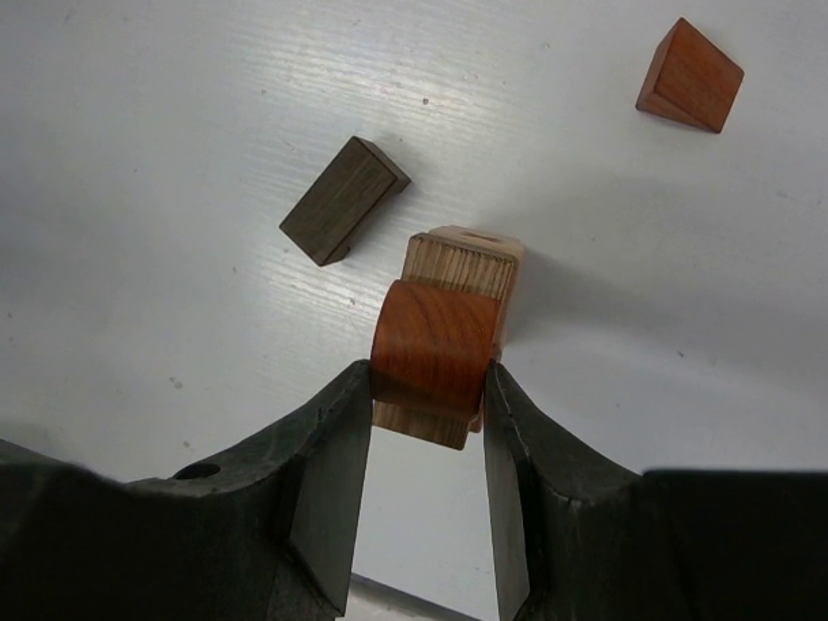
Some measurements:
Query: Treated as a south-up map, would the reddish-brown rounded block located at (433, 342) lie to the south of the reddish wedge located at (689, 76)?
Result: No
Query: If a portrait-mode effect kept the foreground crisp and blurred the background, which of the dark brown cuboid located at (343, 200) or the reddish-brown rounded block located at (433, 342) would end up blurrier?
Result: The dark brown cuboid
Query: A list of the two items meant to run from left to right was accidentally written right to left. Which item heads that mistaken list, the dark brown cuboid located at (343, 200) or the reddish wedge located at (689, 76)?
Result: The reddish wedge
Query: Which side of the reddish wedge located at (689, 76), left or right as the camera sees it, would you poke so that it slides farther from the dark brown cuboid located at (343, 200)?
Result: Left
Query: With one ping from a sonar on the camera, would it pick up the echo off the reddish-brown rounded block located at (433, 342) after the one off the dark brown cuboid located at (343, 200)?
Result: No
